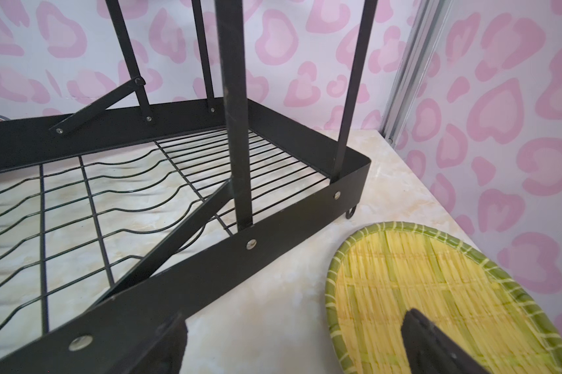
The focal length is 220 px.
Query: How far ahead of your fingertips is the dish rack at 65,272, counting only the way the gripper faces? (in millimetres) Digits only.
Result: 76
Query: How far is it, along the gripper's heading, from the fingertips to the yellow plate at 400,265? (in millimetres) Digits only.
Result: 100
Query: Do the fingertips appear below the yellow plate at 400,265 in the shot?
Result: yes
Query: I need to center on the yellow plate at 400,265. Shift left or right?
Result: right
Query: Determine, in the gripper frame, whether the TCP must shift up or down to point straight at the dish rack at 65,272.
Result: down
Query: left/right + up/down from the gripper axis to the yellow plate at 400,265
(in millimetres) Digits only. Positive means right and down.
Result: 106, 64
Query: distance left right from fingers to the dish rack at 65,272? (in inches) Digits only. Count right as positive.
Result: -7.3
